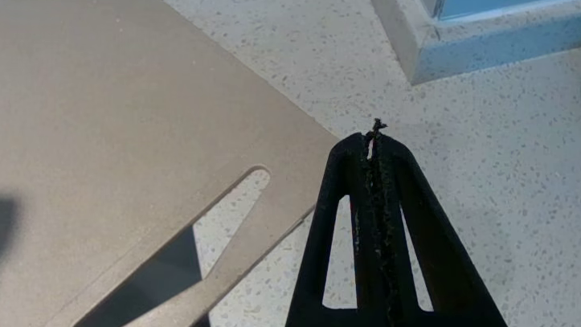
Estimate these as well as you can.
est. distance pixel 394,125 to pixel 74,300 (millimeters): 221
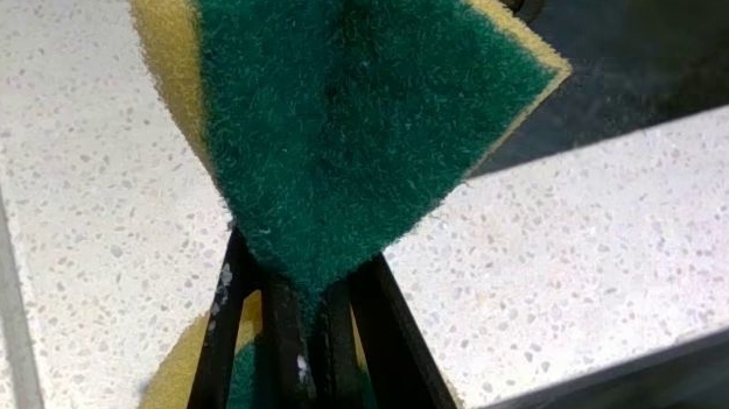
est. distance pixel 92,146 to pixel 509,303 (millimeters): 203
